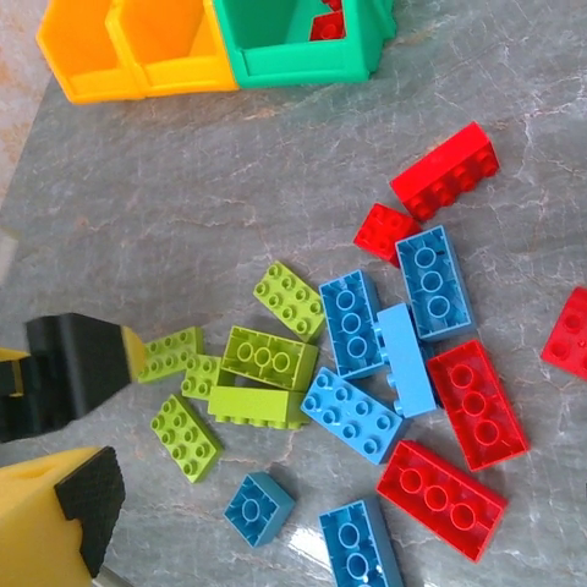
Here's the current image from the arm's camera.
Starting at the light blue lego at (x=427, y=257) in the picture, would you move down or up to reach the green container at (x=272, y=51)?

up

Which horizontal direction in the frame leads the light blue lego at (x=427, y=257) to the green container at (x=272, y=51)?

left

